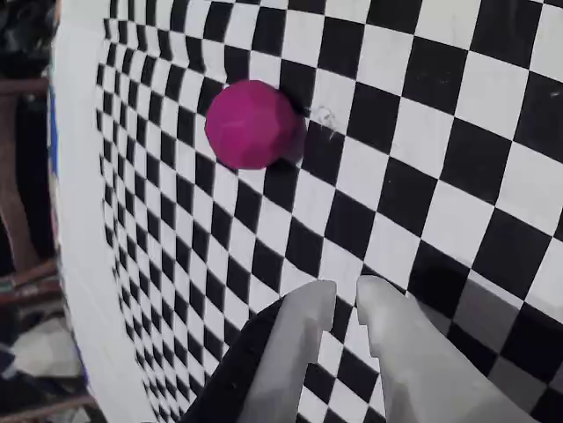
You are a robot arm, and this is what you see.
**Question:** How much is the distance from the ball seen at (253, 123) to the spot at (418, 19) (cm)? Round it. Format: JSON
**Answer:** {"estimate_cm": 7}

**Question:** What is the true 3D distance from the spot at (504, 116) to the spot at (49, 294) (cm)? Round it. Format: JSON
**Answer:** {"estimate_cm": 158}

**Question:** What depth would a depth sensor at the camera report for the ball seen at (253, 123) (cm)? Round it. Format: JSON
**Answer:** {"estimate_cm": 16}

**Question:** In this picture, how far from the camera is the spot at (385, 80) (cm)? Round it. Format: JSON
**Answer:** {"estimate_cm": 15}

**Question:** How far off is the spot at (418, 19) from whoever took this picture (cm)? Round it. Format: JSON
**Answer:** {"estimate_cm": 14}

**Question:** Estimate how far from the lens the spot at (49, 294) is. Report lengths in cm. Round it. Format: JSON
**Answer:** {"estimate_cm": 135}

**Question:** So how far away from us is the spot at (431, 20) in this picture (cm)? Round it. Format: JSON
**Answer:** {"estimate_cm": 13}

**Question:** Nearer to camera: the spot at (201, 21), or the spot at (433, 245)? Format: JSON
**Answer:** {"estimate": "spot at (433, 245)"}

